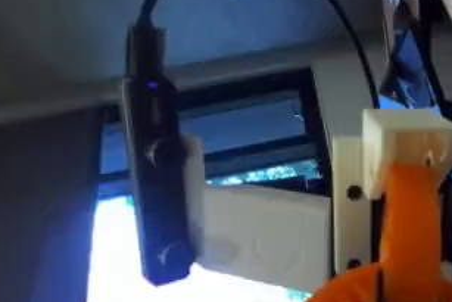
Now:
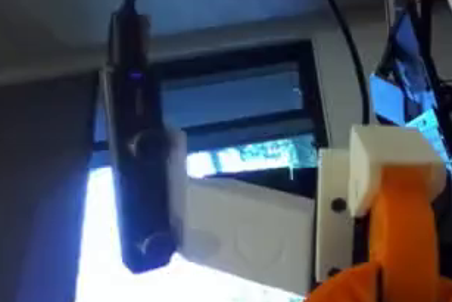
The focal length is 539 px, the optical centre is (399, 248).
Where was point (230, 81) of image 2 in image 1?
[233, 110]
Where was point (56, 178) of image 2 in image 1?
[63, 211]
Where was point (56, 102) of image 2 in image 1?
[63, 136]
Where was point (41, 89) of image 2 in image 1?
[48, 123]
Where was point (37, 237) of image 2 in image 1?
[45, 270]
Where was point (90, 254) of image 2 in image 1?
[98, 284]
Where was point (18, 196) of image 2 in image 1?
[26, 229]
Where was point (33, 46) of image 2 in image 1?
[39, 82]
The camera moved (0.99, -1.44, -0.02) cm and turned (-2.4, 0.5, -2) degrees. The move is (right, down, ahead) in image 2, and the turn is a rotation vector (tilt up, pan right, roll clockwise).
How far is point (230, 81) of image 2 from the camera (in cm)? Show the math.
Match in image 1: (233, 110)
Lens distortion: small
Corrected for the turn = (233, 110) rotated by (2.4, -0.5, 2) degrees = (231, 79)
Parallax in y = 79 - 81 = -2 px, too small to triangulate
Depth by eye: about 428.6 cm
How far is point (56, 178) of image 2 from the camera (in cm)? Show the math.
Match in image 1: (63, 211)
Lens distortion: small
Corrected for the turn = (63, 211) rotated by (2.4, -0.5, 2) degrees = (57, 176)
Parallax in y = 176 - 178 = -2 px, too small to triangulate
Depth by eye: about 337.1 cm
